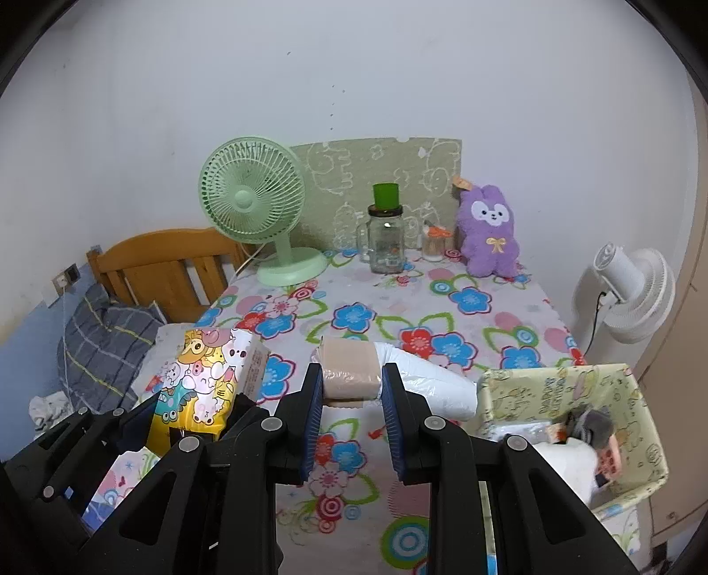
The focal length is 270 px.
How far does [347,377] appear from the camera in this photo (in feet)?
0.374

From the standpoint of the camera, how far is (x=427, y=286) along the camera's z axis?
1.730 feet

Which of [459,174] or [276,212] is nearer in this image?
[276,212]

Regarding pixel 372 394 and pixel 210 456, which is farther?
pixel 372 394

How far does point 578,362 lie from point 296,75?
2.660ft

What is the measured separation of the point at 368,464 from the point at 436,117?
0.663 meters

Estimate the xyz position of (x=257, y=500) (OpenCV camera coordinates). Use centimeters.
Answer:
(-2.2, 4.6, 4.8)

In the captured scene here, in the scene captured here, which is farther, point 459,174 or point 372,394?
point 459,174

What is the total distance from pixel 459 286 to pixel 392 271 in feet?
0.476

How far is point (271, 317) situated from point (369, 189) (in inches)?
15.00

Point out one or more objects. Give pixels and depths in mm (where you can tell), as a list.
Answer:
- glass jar (386, 241)
- purple plush rabbit (489, 230): 508 mm
- bench (487, 310): 443 mm
- beige roll (350, 367): 117 mm
- fabric bin (553, 381): 202 mm

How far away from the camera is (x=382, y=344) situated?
13.1cm

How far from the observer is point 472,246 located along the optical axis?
1.742 feet

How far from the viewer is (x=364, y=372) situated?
4.60 inches

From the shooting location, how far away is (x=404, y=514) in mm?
200

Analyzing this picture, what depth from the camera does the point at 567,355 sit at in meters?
0.326

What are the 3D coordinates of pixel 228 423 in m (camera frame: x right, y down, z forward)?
(-0.052, 0.051, 0.100)

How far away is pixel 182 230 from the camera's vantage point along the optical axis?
711 mm
